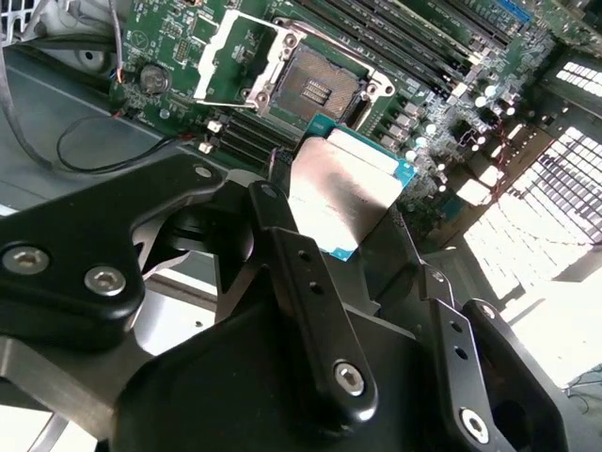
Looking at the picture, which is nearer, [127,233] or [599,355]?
[127,233]

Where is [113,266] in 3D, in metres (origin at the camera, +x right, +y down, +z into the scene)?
(-0.034, 0.008, 0.067)

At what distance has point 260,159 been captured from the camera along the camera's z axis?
316 millimetres

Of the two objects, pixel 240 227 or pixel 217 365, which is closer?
pixel 217 365

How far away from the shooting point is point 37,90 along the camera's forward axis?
0.879ft

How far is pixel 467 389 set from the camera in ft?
0.25

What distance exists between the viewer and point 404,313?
0.370ft

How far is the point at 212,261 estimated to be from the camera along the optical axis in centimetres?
22.9

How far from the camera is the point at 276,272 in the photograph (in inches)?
3.29

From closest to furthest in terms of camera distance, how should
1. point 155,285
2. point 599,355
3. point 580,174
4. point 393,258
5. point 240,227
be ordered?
point 240,227, point 393,258, point 155,285, point 580,174, point 599,355

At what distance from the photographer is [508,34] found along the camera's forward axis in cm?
25.8

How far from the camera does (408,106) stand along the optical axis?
0.931 feet

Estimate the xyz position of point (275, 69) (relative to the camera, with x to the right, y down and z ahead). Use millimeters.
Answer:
(-18, -112, 269)

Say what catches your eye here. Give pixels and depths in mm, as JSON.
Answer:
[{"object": "cpu cover", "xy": [235, 52], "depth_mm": 270}]

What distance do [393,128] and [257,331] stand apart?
25.5 cm

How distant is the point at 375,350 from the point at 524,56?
0.916 ft

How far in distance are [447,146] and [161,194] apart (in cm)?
27.3

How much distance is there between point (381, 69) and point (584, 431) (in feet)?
0.82
